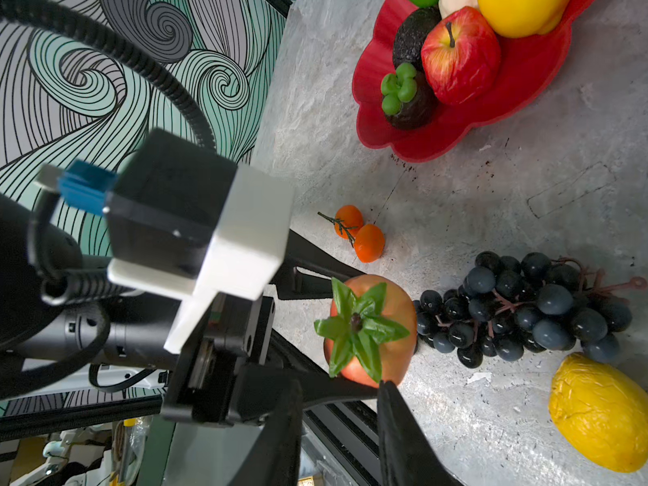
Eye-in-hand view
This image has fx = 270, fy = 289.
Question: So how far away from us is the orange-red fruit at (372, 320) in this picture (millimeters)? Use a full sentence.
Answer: The estimated depth of the orange-red fruit at (372, 320) from the camera is 131 millimeters.

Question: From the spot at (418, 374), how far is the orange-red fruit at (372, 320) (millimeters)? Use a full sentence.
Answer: The distance from the spot at (418, 374) to the orange-red fruit at (372, 320) is 185 millimeters.

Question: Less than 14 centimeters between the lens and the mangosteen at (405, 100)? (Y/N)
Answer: N.

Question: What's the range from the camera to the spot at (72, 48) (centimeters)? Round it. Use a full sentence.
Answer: The z-distance from the camera to the spot at (72, 48) is 54 centimeters.

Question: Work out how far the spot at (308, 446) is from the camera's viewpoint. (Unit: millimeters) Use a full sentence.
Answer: The spot at (308, 446) has a depth from the camera of 364 millimeters.

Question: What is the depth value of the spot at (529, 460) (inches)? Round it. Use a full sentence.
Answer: Relative to the camera, the spot at (529, 460) sits at a depth of 8 inches.

